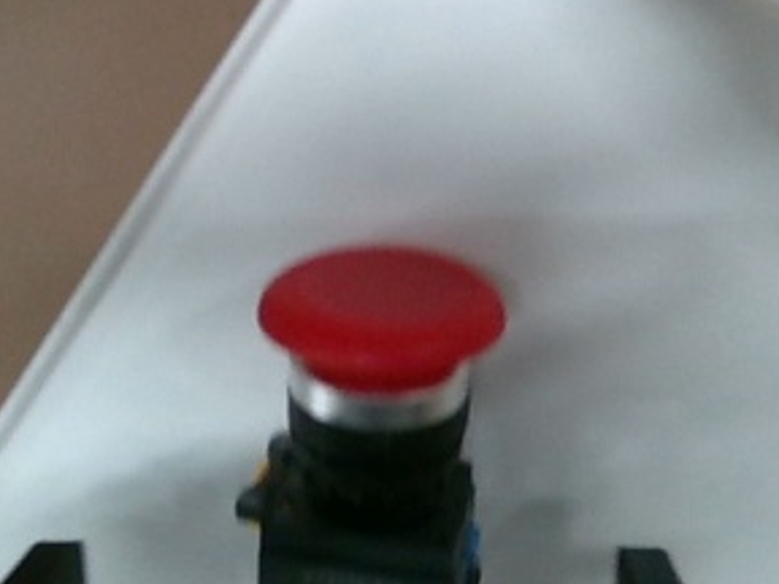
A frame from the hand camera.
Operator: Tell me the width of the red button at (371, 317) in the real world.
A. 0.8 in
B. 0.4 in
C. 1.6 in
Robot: C
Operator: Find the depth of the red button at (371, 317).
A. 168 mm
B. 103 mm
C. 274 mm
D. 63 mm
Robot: A
